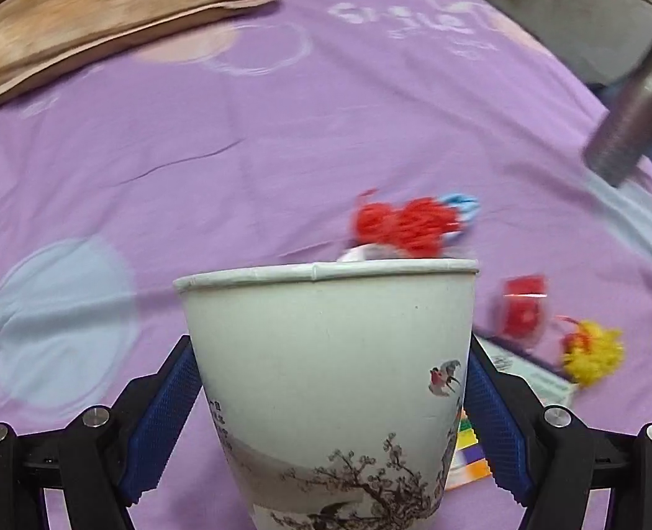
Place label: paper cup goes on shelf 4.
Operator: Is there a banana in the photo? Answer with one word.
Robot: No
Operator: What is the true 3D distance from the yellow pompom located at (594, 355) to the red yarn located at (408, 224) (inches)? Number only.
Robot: 6.8
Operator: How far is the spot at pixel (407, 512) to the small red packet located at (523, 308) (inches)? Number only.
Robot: 7.6
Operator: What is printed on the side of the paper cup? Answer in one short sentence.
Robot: The cup is printed with a dark blossoming tree branch and a small bird.
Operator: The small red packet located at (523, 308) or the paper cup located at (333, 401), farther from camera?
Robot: small red packet
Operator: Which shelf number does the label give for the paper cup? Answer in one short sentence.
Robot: The label says the paper cup goes on shelf 4.
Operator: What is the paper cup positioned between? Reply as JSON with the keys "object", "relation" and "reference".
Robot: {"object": "paper cup", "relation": "between", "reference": "gripper fingers"}
